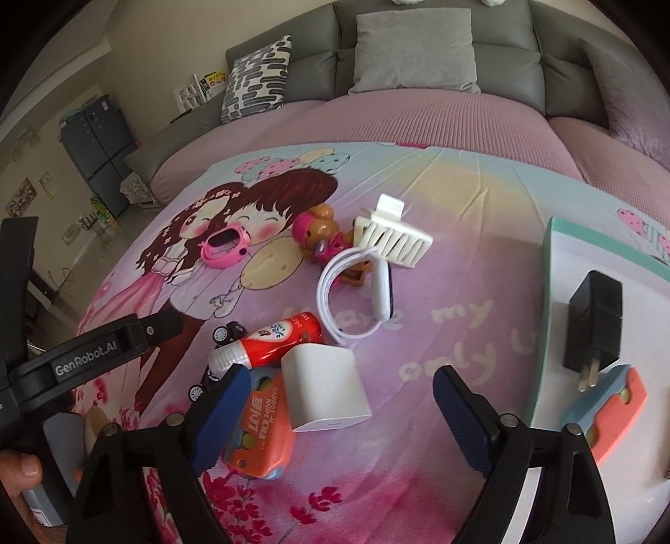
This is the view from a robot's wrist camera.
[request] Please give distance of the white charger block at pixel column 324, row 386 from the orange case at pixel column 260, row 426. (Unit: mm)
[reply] 49 mm
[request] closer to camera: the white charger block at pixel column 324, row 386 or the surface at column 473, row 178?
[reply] the white charger block at pixel column 324, row 386
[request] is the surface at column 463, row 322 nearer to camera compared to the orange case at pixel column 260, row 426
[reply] nope
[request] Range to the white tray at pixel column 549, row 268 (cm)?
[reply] 12.5 cm
